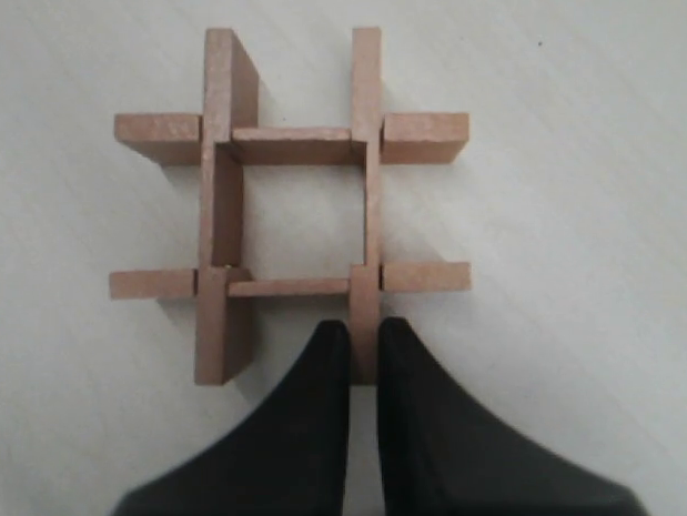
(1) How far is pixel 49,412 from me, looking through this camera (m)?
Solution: roughly 0.138 m
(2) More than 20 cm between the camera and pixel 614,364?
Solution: no
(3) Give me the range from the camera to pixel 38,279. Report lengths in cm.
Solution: roughly 13.9 cm
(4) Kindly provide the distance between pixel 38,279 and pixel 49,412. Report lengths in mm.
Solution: roughly 33 mm
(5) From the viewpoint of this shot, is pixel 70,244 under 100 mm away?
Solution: no
